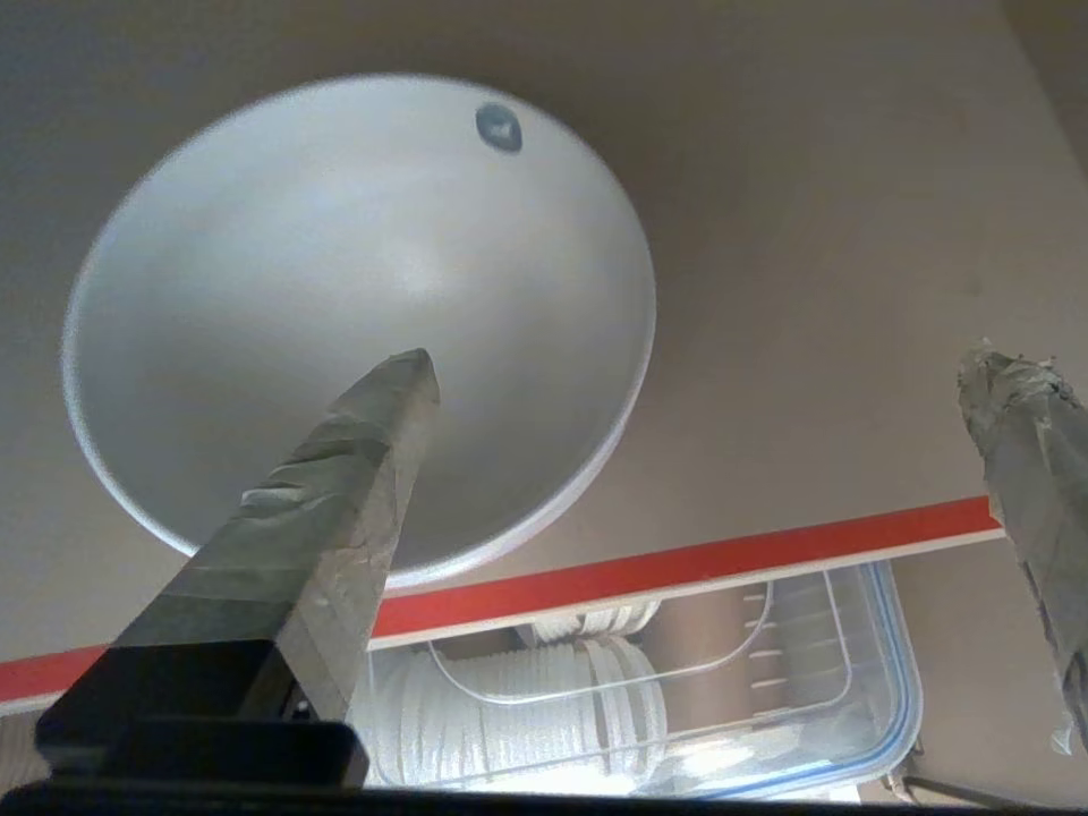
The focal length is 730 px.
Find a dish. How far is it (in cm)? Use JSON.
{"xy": [347, 294], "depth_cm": 20.4}
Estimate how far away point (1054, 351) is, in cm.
22.0
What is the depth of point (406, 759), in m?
0.35
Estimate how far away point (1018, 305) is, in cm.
22.7
